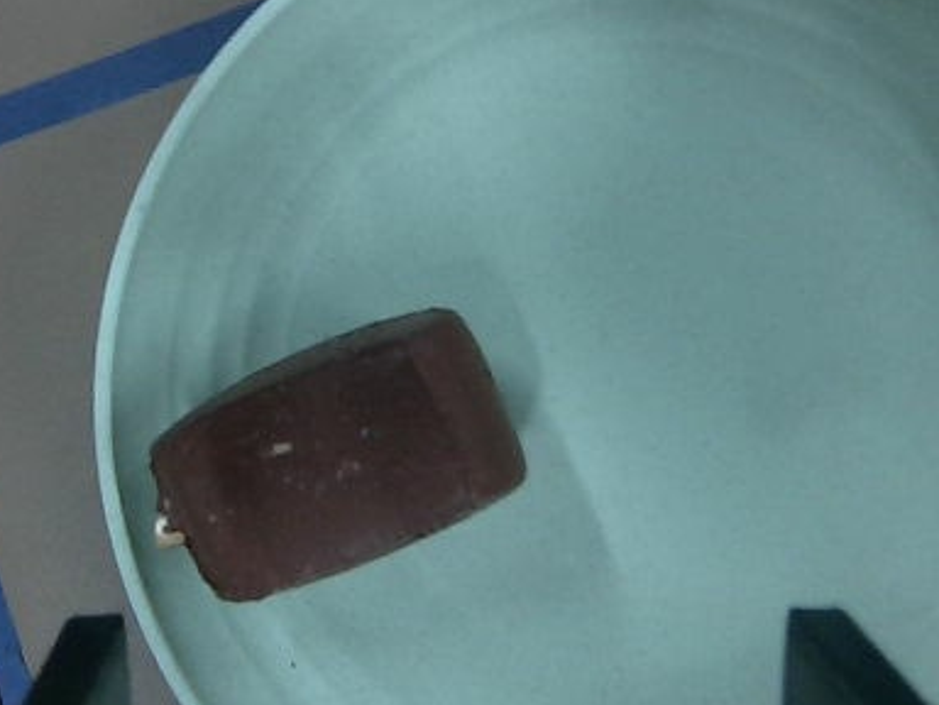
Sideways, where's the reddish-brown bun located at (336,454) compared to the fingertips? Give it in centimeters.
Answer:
Estimate: 1.7 centimeters left.
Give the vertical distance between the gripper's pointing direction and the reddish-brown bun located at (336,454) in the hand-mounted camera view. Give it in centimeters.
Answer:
1.9 centimeters up relative to the gripper axis.
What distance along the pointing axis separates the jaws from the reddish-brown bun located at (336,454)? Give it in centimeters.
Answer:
2.8 centimeters.
